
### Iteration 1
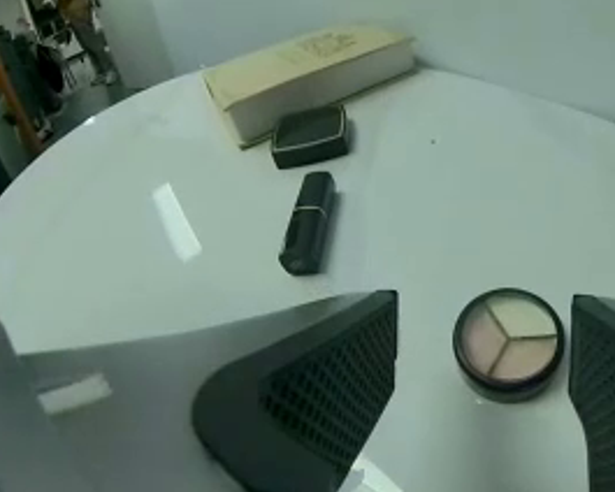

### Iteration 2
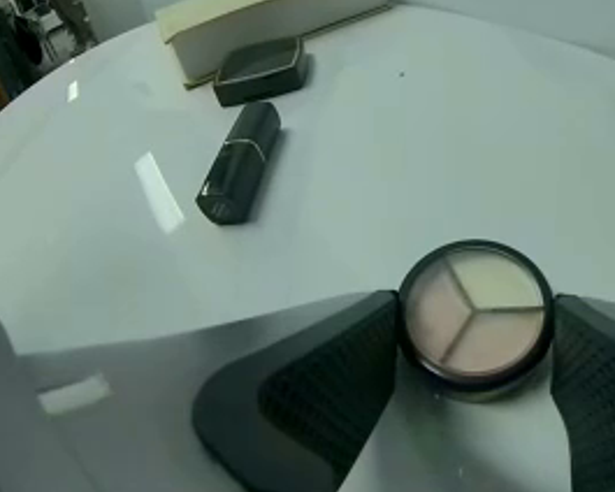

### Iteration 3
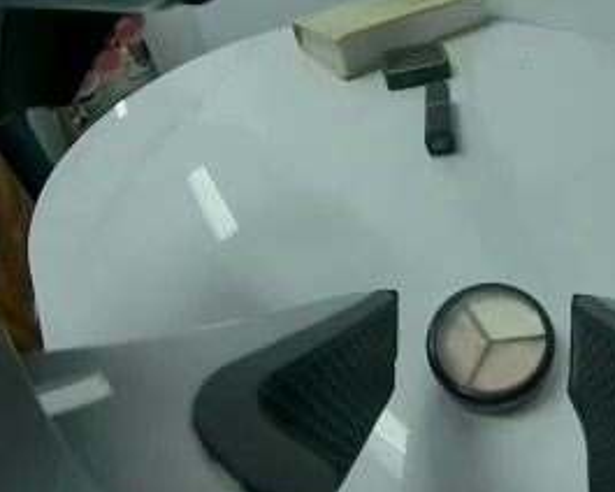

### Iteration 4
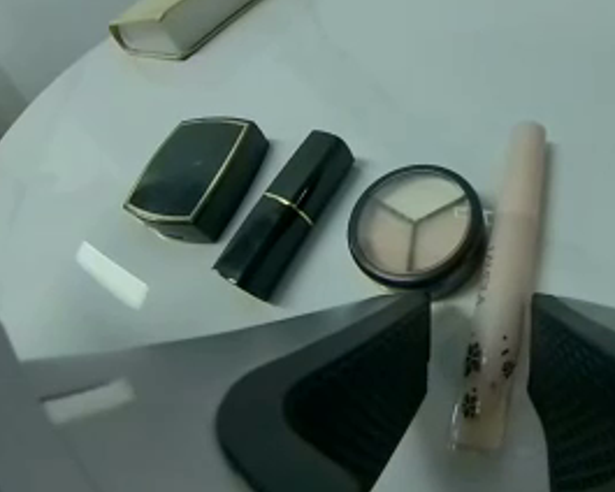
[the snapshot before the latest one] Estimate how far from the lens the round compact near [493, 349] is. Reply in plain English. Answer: Depth: 12.5 cm.
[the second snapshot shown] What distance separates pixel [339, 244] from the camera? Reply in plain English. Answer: Approximately 15.7 cm.
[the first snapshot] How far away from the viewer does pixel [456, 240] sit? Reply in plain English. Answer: Pixel [456, 240] sits about 20.2 cm away.
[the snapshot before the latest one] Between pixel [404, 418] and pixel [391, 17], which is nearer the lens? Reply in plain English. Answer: Pixel [404, 418], it seems.
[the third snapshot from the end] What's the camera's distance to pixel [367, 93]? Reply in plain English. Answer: Pixel [367, 93] sits about 21.9 cm away.
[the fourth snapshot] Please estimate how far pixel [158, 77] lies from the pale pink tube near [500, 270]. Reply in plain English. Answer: 35.1 cm
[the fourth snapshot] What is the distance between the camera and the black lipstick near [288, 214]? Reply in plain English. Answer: I'd estimate 15.1 cm.
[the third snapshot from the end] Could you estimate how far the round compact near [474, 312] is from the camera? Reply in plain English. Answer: The depth is 10.0 cm.
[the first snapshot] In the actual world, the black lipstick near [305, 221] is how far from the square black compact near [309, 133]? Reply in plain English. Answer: My estimate is 10.9 cm.
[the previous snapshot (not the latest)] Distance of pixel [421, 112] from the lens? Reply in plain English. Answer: 26.5 cm, roughly.
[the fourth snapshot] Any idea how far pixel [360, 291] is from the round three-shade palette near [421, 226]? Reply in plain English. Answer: Looks like 3.5 cm.
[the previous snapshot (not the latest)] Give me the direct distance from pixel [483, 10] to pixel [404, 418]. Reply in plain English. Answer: 44.4 cm or so.
